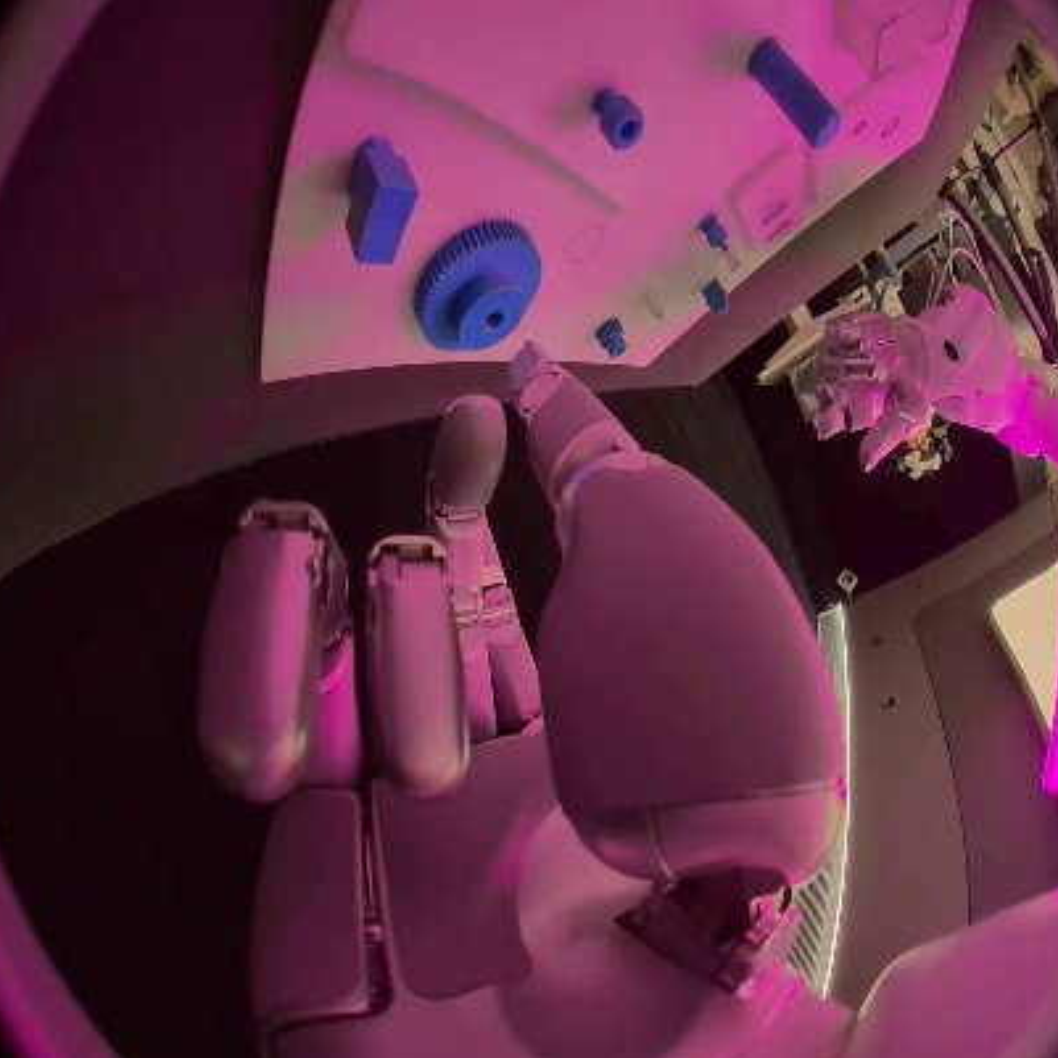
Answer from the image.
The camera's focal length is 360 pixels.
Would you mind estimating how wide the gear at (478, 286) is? about 5.8cm
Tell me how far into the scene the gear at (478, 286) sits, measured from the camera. about 13.4cm
